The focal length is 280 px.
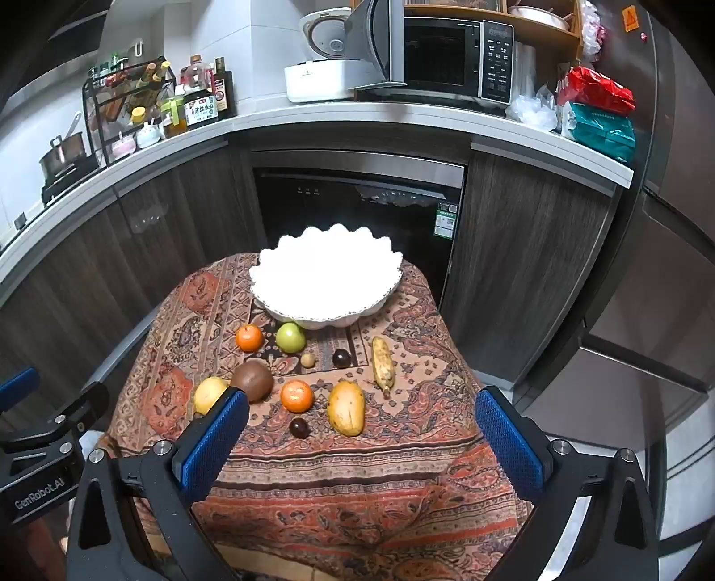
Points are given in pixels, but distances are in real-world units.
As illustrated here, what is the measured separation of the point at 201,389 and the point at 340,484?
0.748 feet

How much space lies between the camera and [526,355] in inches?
27.89

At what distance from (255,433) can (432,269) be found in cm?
54.8

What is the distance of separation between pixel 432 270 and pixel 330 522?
0.59 metres

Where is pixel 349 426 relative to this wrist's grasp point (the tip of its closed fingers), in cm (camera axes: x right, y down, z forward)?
(-1.5, 11.3, 19.6)

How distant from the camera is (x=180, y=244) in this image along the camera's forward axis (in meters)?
0.62

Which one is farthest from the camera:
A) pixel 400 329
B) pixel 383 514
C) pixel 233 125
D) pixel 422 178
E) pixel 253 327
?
pixel 233 125

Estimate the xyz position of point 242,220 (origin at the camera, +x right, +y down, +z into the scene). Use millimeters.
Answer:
(-386, -284, 810)

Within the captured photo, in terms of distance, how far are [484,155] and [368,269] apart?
33.7cm

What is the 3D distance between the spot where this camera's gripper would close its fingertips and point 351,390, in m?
0.23

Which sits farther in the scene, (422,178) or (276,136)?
(276,136)

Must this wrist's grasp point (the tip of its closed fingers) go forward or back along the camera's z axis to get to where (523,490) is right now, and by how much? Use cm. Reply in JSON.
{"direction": "back", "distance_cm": 6.7}

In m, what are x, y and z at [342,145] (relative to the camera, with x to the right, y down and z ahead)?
(-0.043, -0.372, 0.555)

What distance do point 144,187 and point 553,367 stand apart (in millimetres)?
1114

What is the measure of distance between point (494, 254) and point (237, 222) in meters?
0.75

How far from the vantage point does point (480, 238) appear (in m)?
0.56

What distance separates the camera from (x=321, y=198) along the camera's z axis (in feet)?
2.23

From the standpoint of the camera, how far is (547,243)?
1.598ft

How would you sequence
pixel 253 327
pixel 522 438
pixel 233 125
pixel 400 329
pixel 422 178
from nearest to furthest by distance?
pixel 522 438 → pixel 253 327 → pixel 400 329 → pixel 422 178 → pixel 233 125

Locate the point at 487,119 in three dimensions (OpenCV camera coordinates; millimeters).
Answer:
(225, -334, 366)

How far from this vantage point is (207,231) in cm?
68.8

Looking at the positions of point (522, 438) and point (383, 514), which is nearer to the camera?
point (522, 438)

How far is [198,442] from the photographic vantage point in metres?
0.07

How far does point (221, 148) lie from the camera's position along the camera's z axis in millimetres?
615

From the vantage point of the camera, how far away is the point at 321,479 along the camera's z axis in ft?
0.94

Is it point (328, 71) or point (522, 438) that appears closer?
point (522, 438)

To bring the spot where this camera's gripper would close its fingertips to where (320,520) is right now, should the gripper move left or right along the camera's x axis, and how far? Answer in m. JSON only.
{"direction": "left", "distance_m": 0.049}
